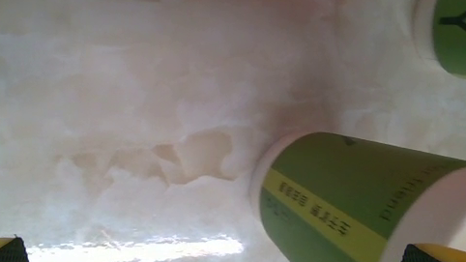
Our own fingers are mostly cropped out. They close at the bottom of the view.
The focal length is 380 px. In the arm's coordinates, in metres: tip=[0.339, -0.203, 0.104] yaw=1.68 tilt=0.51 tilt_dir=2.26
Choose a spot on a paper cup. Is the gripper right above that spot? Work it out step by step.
Paper cup: at (340, 202)
Spot straight below the gripper: (131, 162)
Error right in the image ≈ 0.058 m
Error up in the image ≈ -0.002 m
Image right, in the arm's axes = (cos(yaw), sin(yaw)) = (cos(1.68), sin(1.68)) = (-0.109, 0.994)
Image up, in the arm's axes = (-sin(yaw), cos(yaw)) = (-0.994, -0.109)
Move = error right * image right + error up * image up = 0.058 * (-0.109, 0.994) + (-0.002) * (-0.994, -0.109) = (-0.004, 0.058) m
Goal = tip + move = (0.339, -0.203) + (-0.004, 0.058) = (0.335, -0.145) m
Distance to move = sqrt((-0.004)^2 + 0.058^2) = 0.058 m
Lined up (within 0.02 m)? 0.058 >= 0.02, so no
